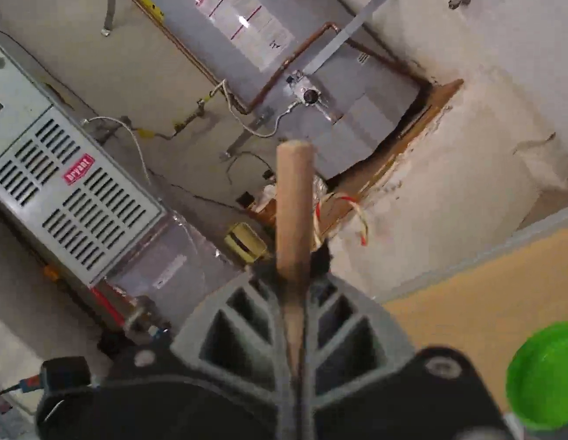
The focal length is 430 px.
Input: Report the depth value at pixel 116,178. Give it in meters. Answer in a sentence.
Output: Judging by eye, pixel 116,178 is 1.39 meters from the camera.
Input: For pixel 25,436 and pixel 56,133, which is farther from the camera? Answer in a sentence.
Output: Comparing pixel 25,436 with pixel 56,133, the object at greater depth is pixel 56,133.
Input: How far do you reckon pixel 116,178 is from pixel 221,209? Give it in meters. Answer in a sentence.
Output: The distance of pixel 116,178 from pixel 221,209 is about 0.83 meters.
